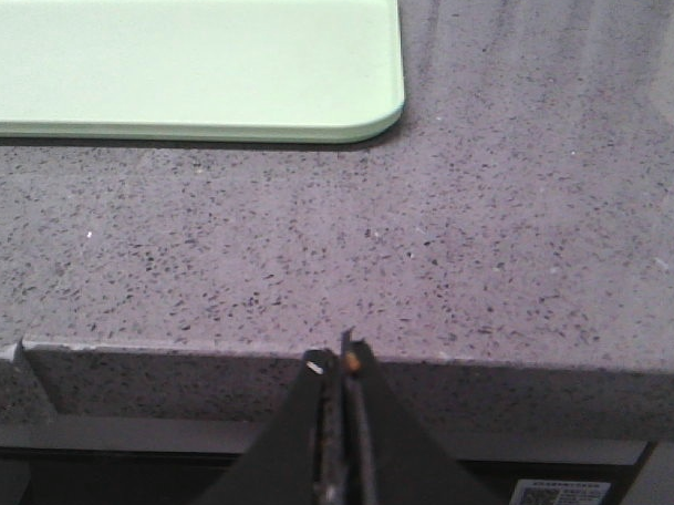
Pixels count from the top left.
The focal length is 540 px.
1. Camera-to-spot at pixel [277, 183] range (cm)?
Roughly 24.6 centimetres.
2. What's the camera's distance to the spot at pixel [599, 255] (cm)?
Roughly 20.4 centimetres.
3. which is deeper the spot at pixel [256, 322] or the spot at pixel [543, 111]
The spot at pixel [543, 111].
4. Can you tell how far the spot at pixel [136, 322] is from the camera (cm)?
Roughly 18.1 centimetres.
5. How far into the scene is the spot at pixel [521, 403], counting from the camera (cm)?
Roughly 17.6 centimetres.
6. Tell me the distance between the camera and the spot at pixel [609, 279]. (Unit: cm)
Roughly 19.4 centimetres.
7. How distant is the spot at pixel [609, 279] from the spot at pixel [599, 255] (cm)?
Roughly 1.3 centimetres.
